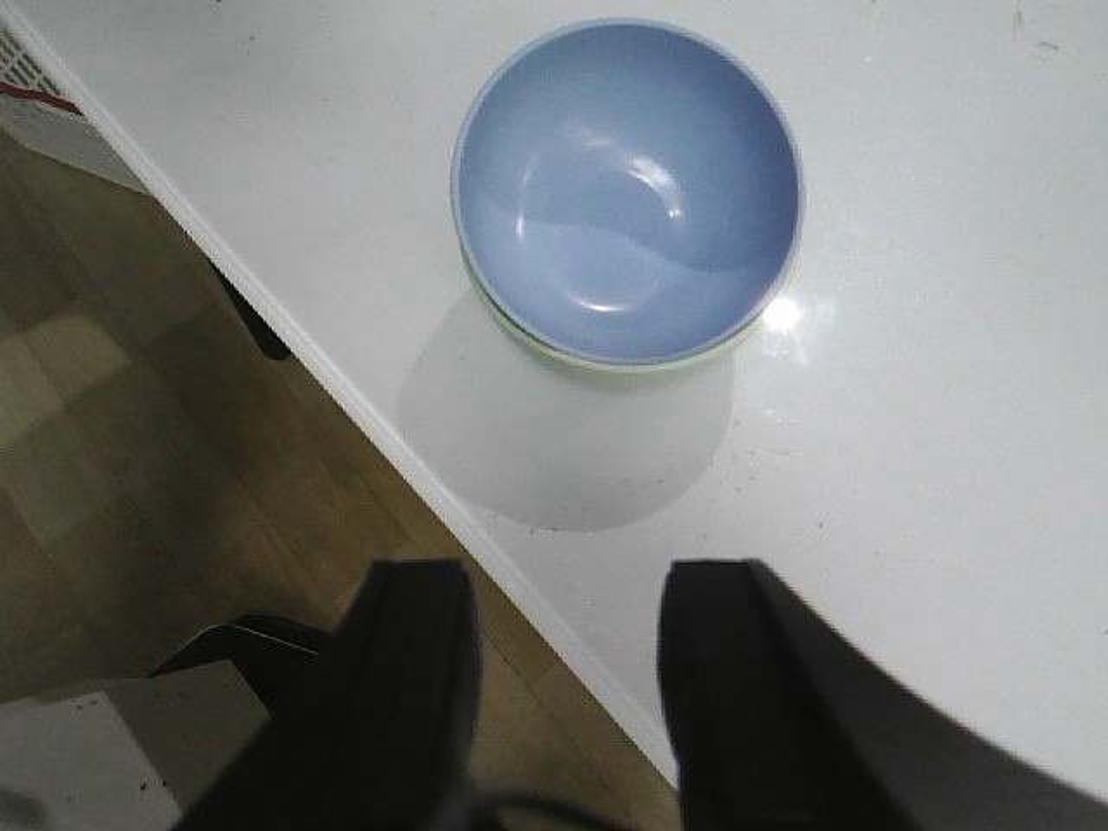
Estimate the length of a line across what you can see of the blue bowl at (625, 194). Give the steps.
True span ≈ 13.3 cm
Edge pixels: (452, 194), (798, 194)
Span in pixels = 798 − 452 = 346 px
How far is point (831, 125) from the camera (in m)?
0.43
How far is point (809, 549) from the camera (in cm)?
34.2
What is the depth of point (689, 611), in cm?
9.8
